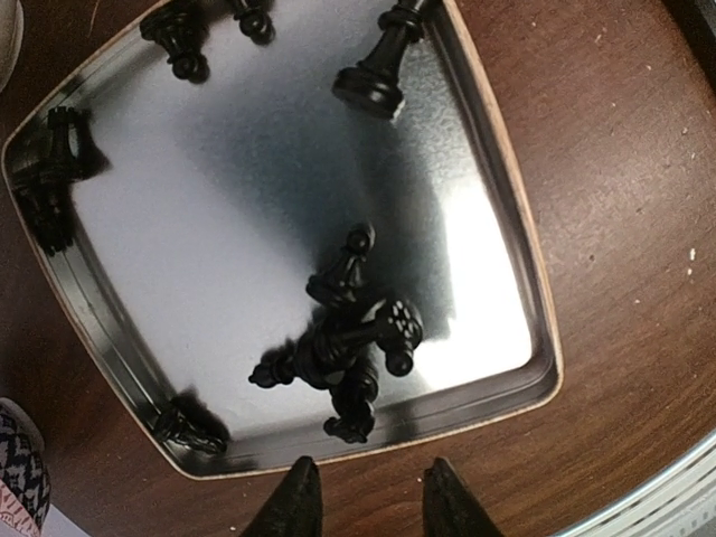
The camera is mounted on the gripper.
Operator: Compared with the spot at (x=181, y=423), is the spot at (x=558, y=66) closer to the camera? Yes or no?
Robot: Yes.
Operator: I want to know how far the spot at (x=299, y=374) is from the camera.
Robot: 0.120 meters.
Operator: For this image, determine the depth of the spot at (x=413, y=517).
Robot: 0.165 meters.
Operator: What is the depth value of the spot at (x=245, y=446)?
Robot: 0.149 meters.
